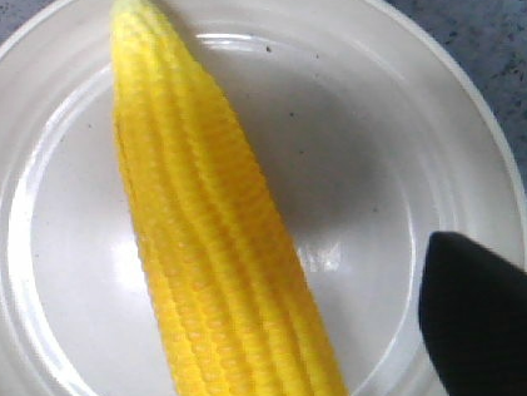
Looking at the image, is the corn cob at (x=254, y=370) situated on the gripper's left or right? right
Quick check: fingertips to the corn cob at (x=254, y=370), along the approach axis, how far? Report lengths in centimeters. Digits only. 2.7
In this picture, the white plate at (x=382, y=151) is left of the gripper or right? right
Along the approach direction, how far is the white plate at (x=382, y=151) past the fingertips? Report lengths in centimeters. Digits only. 8.9
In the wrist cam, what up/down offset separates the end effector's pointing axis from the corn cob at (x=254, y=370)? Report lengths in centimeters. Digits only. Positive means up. -4.8
